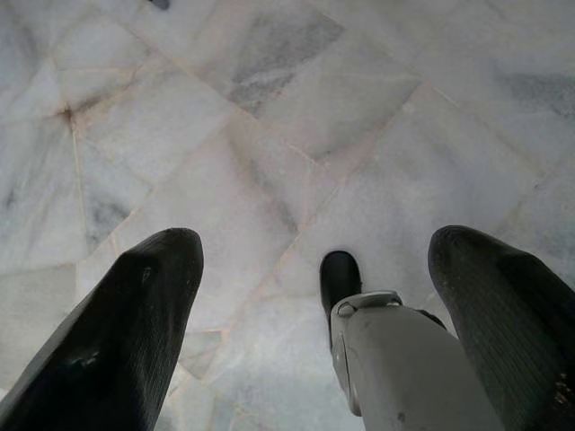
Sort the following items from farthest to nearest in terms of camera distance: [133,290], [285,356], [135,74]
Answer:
1. [135,74]
2. [285,356]
3. [133,290]

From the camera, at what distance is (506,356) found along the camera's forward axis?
0.228ft

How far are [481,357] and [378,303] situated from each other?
295mm

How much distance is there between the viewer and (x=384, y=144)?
2.214 ft

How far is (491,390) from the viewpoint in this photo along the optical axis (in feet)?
0.248

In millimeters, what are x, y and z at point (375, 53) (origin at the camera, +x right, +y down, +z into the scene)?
(166, -312, 696)

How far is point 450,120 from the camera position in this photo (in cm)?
66.7

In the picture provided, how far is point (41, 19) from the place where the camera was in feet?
2.692

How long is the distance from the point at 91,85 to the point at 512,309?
892 millimetres

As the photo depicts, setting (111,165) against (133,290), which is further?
(111,165)

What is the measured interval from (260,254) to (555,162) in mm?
556

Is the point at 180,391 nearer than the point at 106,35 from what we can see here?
Yes

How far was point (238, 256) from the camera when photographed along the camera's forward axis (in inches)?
26.91

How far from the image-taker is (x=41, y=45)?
80.8 cm

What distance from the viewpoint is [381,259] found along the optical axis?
2.141ft

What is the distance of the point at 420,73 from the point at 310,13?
0.248 meters

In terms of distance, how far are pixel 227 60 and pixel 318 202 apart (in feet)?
1.127

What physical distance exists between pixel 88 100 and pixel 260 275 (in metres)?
0.521

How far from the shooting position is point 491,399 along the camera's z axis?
7.7 centimetres

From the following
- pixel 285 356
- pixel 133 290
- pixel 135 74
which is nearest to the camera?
pixel 133 290

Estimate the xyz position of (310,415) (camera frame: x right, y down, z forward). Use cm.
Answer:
(3.8, 35.4, 64.0)

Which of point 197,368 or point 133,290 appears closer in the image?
point 133,290

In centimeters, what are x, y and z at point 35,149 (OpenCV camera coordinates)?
(-53.8, -14.0, 76.8)
